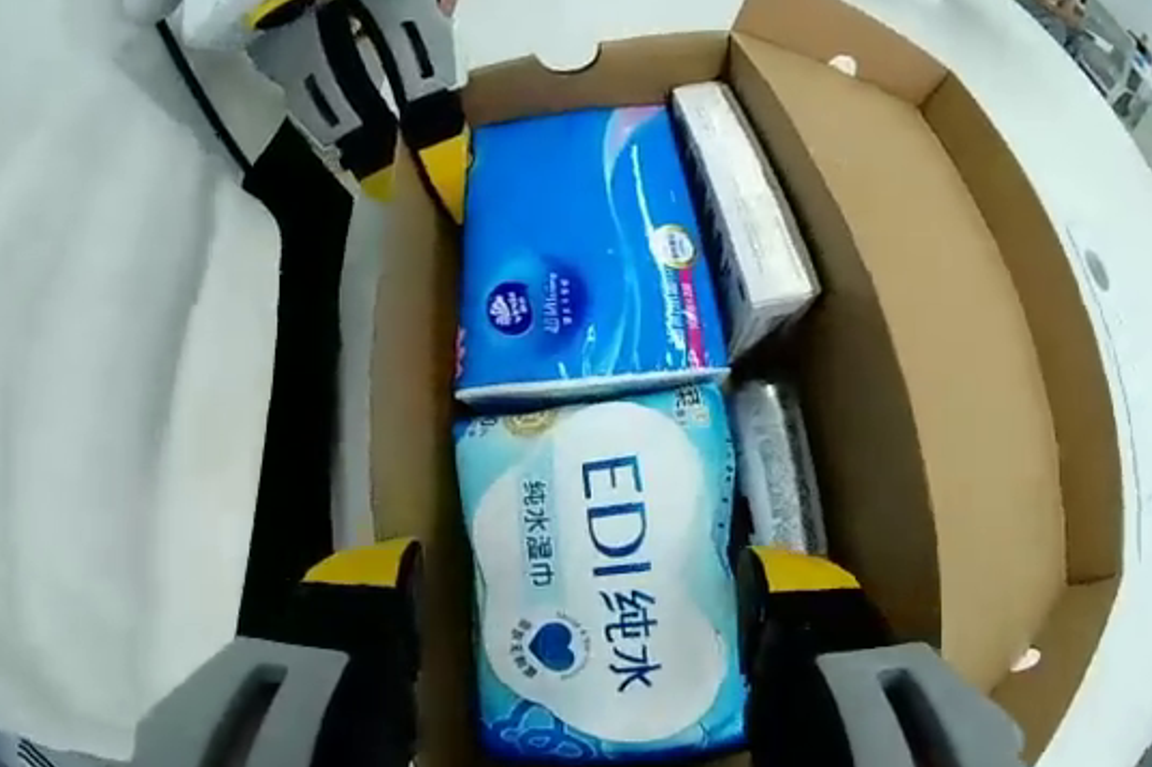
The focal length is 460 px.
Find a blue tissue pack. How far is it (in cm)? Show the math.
Location: (583, 243)
Edges: (461, 270), (707, 239)
Size in the image = √((707 - 461)² + (270 - 239)²) = 248 px
Actual size ≈ 9.4 cm
Distance from the camera = focal length · actual size / size in the image = 460 · 9.4 / 248 = 17.4 cm
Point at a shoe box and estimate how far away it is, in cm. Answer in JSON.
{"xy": [916, 319], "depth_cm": 11.0}
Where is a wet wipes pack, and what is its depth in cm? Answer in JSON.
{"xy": [594, 598], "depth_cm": 11.7}
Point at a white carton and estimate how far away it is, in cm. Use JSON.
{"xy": [744, 211], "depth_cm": 15.2}
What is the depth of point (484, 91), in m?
0.180
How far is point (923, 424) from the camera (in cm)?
9.4
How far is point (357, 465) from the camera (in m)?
0.208
